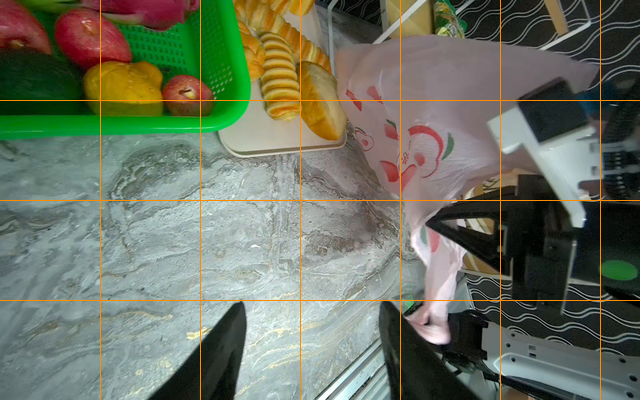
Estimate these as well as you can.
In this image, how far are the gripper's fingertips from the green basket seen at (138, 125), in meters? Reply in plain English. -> 0.228m, roughly.
